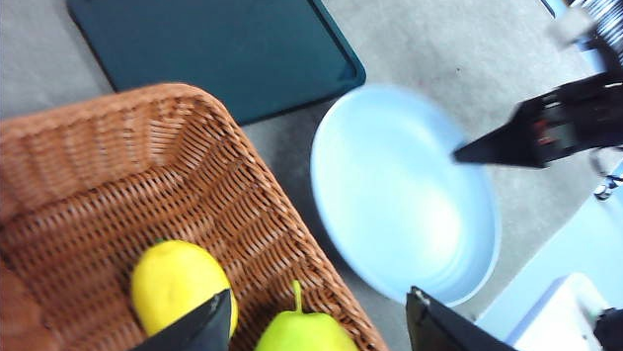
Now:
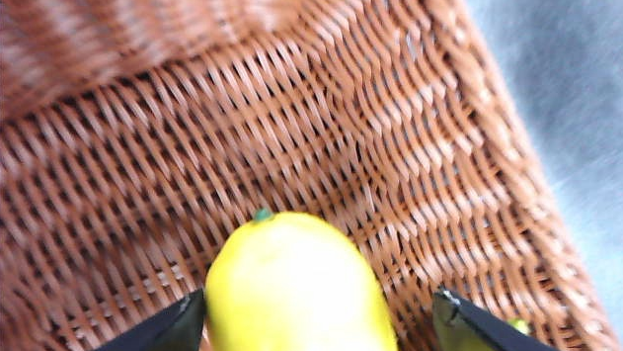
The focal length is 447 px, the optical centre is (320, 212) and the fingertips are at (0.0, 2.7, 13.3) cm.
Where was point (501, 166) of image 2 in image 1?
[280, 213]
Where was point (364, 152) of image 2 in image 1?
[217, 221]
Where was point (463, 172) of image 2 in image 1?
[265, 221]
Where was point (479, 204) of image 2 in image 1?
[275, 235]
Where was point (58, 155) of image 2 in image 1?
[54, 228]
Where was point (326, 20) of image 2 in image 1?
[190, 159]
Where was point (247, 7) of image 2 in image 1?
[147, 155]
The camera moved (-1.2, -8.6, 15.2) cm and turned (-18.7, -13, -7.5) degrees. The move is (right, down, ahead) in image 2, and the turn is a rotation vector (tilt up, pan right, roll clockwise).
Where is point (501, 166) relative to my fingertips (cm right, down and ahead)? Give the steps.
Match in image 1: (280, 213)
Lens distortion: small
With the camera's turn undone = (280, 213) rotated by (18.7, 13, 7.5) degrees = (394, 62)
Disparity in x = 394 - 501 = -107 px
Pixels from centre = 394 - 320 = 74 px
Depth = (focal length * move right - pixels from centre * move ahead) / disparity = (447 * (-1.2) - 74 * 15.2) / (-107) = (-536.4 - 1124.8) / (-107) = -1661.2 / (-107) = 15.5 cm
Right of the camera = (x - centre x) * depth / focal length = (501 - 320) * 15.5 / 447 = 6.3 cm
Down from the camera = (y - centre y) * depth / focal length = (166 - 212) * 15.5 / 447 = -1.6 cm
Offset = (right, down, depth) - fingertips = (6.3, -1.6, 15.5) - (0.0, 2.7, 13.3) = (6.3, -4.3, 2.2) cm
Would closing now pinch that exact spot? no
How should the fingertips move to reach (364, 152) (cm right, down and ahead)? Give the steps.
Match in image 1: (217, 221)
Lens distortion: small
With the camera's turn undone = (217, 221) rotated by (18.7, 13, 7.5) degrees = (328, 65)
Disparity in y = 65 - 152 = -87 px
Pixels from centre = 65 - 212 = -147 px
Depth = (focal length * move down - pixels from centre * move ahead) / disparity = (447 * (-8.6) - (-147) * 15.2) / (-87) = (-3844.2 - (-2234.4)) / (-87) = -1609.8 / (-87) = 18.5 cm
Right of the camera = (x - centre x) * depth / focal length = (364 - 320) * 18.5 / 447 = 1.8 cm
Down from the camera = (y - centre y) * depth / focal length = (152 - 212) * 18.5 / 447 = -2.5 cm
Offset = (right, down, depth) - fingertips = (1.8, -2.5, 18.5) - (0.0, 2.7, 13.3) = (1.8, -5.2, 5.2) cm
Would closing now pinch that exact spot? no
